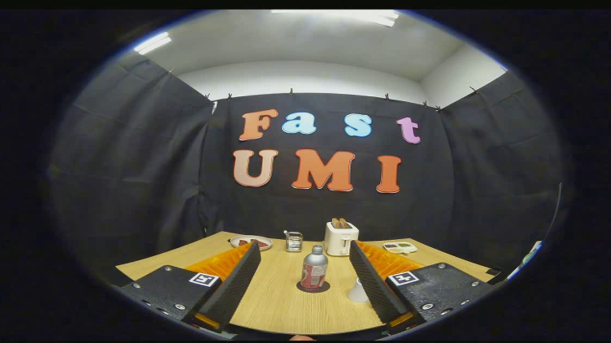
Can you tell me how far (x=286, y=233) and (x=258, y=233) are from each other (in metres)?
0.356

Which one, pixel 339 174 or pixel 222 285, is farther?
pixel 339 174

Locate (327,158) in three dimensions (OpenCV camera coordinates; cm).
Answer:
(13.2, -8.7, 103.4)

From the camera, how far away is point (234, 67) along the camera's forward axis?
1570 millimetres

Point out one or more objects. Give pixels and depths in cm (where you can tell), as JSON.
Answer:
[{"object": "wooden table", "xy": [280, 305], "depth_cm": 32.2}, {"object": "small glass jar", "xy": [293, 241]}, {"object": "dark round coaster", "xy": [324, 287], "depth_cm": 42.2}, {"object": "white toaster", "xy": [341, 237], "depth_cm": 63.3}, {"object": "white cup", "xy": [357, 292], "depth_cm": 33.8}, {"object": "flat white dish", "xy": [400, 246], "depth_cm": 72.3}]

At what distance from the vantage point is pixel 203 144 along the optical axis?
1189 millimetres

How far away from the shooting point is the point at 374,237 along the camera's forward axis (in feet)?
2.967

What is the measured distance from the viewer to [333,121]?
107.8cm

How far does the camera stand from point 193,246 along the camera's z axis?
648 millimetres

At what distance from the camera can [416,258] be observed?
22.24 inches

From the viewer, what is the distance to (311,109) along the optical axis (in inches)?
44.04

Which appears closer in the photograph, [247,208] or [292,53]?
[247,208]

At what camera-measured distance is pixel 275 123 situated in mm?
1134

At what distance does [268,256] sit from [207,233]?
2.198 ft

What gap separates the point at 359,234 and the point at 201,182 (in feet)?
3.700

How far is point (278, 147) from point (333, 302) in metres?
0.976

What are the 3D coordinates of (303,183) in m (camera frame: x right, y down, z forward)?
(-0.014, 0.077, 1.030)

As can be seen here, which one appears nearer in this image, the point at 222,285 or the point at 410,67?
the point at 222,285
